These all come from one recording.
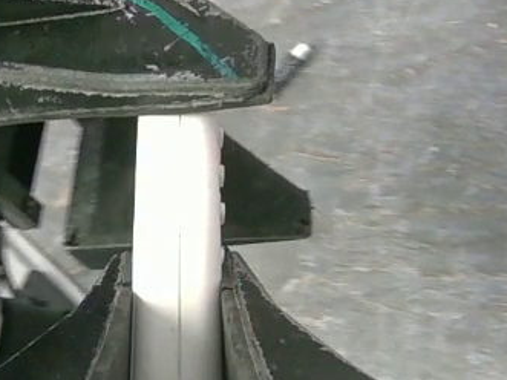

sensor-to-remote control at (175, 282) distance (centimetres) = 12.0
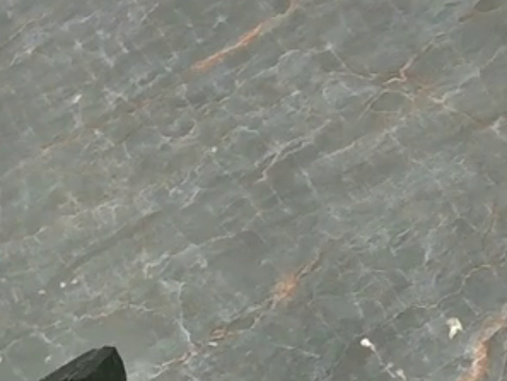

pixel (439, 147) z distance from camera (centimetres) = 43.4
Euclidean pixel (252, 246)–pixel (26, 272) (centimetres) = 14.0
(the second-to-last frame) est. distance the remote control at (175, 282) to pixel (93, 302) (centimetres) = 1.8
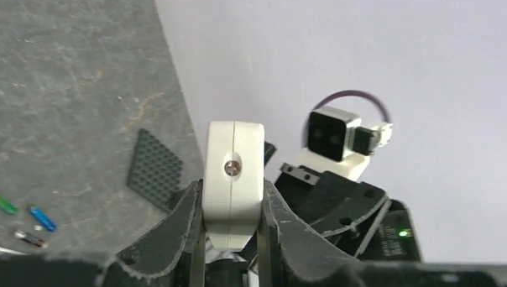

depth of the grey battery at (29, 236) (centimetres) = 42.7
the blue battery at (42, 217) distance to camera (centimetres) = 44.7
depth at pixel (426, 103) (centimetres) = 76.7
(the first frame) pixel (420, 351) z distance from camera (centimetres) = 31.6
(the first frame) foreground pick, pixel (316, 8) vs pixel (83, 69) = pixel (83, 69)
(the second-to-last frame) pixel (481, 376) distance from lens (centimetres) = 36.7
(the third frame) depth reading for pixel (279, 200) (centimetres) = 12.0
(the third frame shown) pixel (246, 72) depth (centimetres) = 88.7
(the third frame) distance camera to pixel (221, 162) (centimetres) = 11.4
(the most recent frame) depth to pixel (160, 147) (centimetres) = 71.5
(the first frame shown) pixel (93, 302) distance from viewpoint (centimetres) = 10.7
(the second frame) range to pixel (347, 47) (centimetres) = 48.3
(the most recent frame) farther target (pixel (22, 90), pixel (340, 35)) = pixel (340, 35)
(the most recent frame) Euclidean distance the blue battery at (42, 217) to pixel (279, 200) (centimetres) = 43.6
